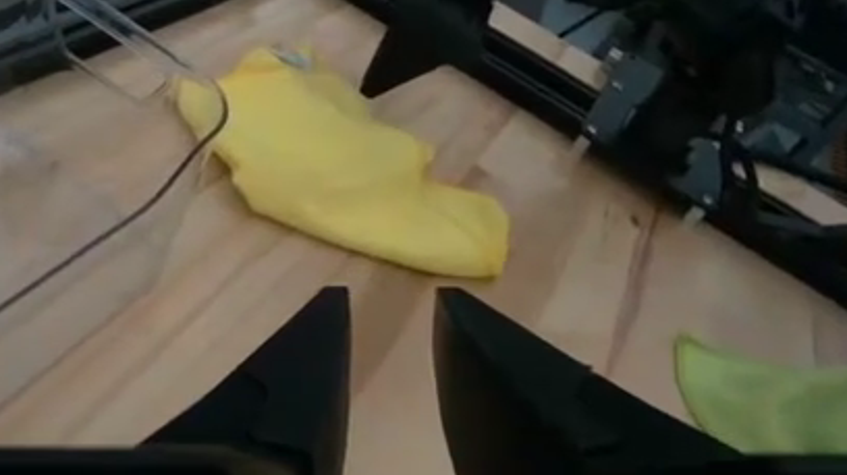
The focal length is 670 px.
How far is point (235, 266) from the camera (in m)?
0.37
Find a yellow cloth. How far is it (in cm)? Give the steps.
Pixel: (329, 169)
Opposite edges: (220, 83), (468, 277)
Size in pixels = sqrt((468 - 220)**2 + (277 - 83)**2) = 315 px
Real size ~ 21.0 cm
Depth = focal length * real size / size in pixels = 670 * 21.0 / 315 = 44.7 cm
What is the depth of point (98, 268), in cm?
34.1
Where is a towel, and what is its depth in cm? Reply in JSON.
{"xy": [773, 409], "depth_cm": 38.2}
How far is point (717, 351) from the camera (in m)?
0.45
